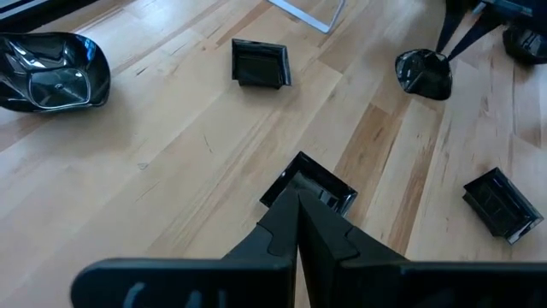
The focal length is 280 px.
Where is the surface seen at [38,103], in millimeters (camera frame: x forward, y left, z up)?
(213, 184, 41)

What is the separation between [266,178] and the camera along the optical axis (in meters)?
0.244

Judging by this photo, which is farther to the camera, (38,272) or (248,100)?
(248,100)

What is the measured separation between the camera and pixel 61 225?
0.190 m

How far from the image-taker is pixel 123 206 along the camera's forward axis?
0.676ft

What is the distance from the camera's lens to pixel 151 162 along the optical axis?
8.97 inches

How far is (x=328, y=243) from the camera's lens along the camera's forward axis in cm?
6.7

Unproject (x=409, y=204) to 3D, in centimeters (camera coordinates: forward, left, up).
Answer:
(26.4, -12.9, -4.6)

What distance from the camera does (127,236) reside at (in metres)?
0.196

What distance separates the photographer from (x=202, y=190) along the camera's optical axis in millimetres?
226

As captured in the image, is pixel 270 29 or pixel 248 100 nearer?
pixel 248 100

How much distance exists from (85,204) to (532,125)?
1.725 feet

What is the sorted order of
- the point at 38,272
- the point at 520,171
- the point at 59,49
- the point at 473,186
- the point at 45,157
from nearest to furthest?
the point at 38,272 < the point at 45,157 < the point at 59,49 < the point at 473,186 < the point at 520,171

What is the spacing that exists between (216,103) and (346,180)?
146mm

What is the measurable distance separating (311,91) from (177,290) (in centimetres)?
29.6

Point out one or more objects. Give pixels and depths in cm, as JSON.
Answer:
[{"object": "square plate", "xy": [320, 187], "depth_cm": 24.6}]

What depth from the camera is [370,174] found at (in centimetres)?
27.2

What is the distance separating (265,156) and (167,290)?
22.1cm
